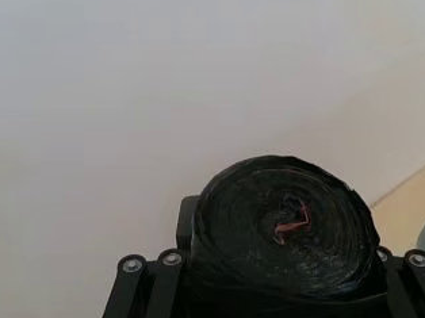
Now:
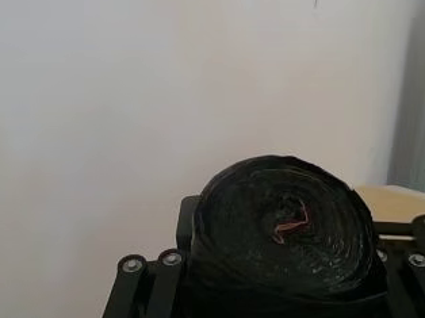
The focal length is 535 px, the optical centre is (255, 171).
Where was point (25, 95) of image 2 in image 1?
[194, 12]
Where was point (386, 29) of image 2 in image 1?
out of view
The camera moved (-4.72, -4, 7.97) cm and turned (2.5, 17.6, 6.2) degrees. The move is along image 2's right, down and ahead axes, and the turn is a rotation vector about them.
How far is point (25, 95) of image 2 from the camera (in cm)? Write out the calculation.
Match in image 1: (194, 12)
Lens distortion: small
Corrected for the turn = (194, 12) rotated by (-2.5, -17.6, -6.2) degrees = (0, 41)
Parallax in y = 41 - 95 = -54 px
Pixels from centre = 41 - 171 = -130 px
Depth = (focal length * move down - pixels from centre * move ahead) / parallax = (535 * (-4) - (-130) * 7.97) / (-54) = (-2140 - (-1036.1)) / (-54) = -1103.9 / (-54) = 20.4 cm
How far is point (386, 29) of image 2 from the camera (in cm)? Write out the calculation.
Match in image 1: out of view, so can't triangulate
Estimated depth: about 72.5 cm
